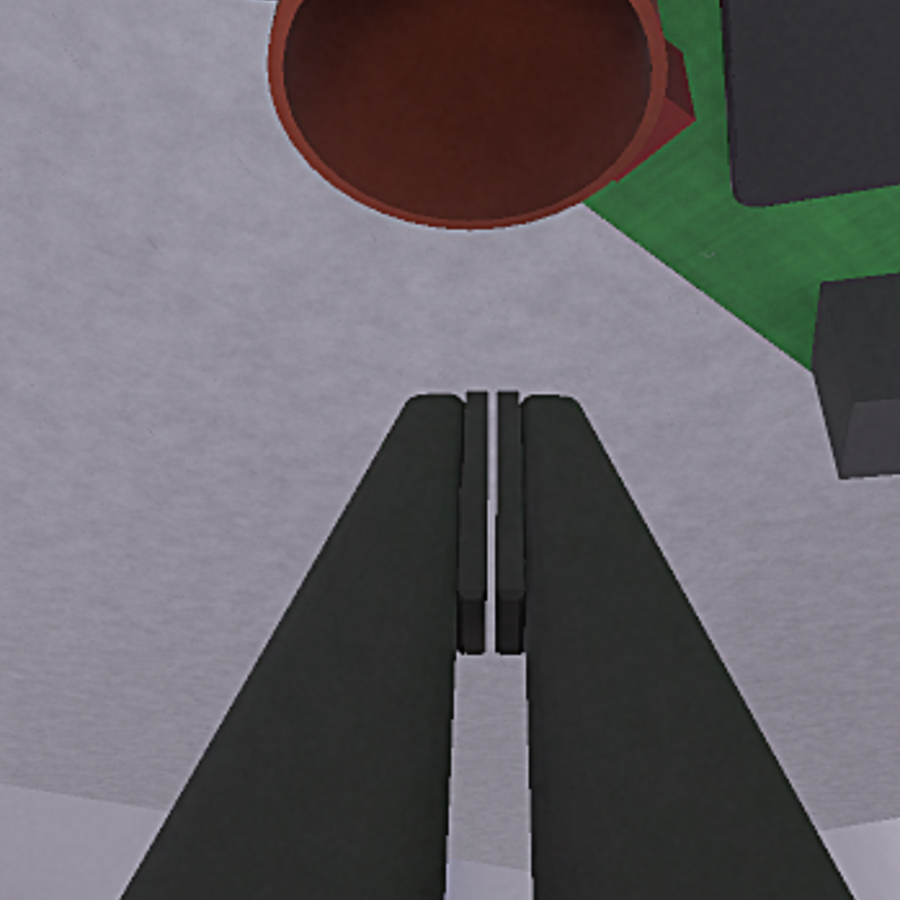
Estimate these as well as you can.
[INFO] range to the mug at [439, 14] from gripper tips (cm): 21
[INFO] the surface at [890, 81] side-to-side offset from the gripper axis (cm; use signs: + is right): +12
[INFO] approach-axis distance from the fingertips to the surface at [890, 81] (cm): 23
